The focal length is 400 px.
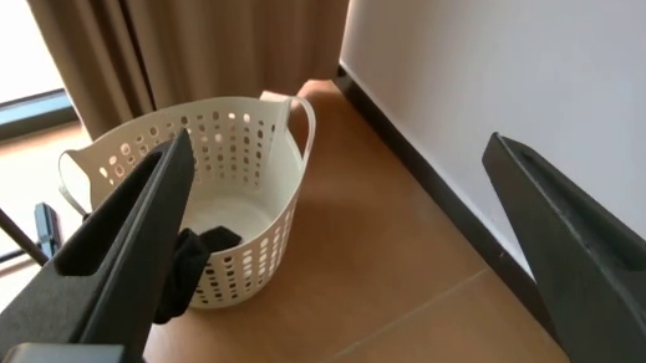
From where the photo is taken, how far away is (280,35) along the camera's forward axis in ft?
3.663

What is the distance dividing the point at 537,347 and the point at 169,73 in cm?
103.7

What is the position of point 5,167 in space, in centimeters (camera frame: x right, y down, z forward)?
(-82.0, -3.7, 100.5)

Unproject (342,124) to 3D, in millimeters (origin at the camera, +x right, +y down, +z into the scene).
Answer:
(60, -171, 1209)

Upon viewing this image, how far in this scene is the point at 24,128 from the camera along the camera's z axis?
1053mm

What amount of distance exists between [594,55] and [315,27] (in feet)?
2.455

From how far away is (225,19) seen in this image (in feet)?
3.180

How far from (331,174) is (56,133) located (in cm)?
76.9

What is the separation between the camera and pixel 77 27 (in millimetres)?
791

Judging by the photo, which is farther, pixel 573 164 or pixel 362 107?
pixel 362 107

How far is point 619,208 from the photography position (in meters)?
0.677

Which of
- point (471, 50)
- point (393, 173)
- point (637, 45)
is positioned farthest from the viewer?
point (393, 173)

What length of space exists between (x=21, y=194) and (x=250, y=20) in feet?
2.353

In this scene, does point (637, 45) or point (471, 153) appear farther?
point (471, 153)

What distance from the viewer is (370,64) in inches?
45.92

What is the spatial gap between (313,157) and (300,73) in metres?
0.306

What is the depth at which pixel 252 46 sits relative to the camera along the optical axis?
1.061m

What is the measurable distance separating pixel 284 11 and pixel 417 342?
876 mm

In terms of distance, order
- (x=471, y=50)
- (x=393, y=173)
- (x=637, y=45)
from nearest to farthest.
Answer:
(x=637, y=45) → (x=471, y=50) → (x=393, y=173)

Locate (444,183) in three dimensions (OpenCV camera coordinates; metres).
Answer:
(0.307, 0.004, 1.025)

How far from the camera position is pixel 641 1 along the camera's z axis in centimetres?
55.8

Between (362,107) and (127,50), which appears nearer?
(127,50)

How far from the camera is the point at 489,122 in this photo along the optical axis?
2.794ft
